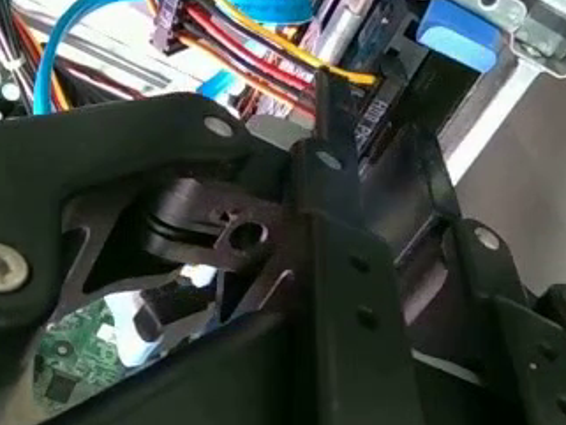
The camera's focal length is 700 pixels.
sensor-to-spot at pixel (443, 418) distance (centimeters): 8.5
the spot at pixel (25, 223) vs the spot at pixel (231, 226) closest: spot at pixel (25, 223)
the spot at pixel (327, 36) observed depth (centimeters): 16.2
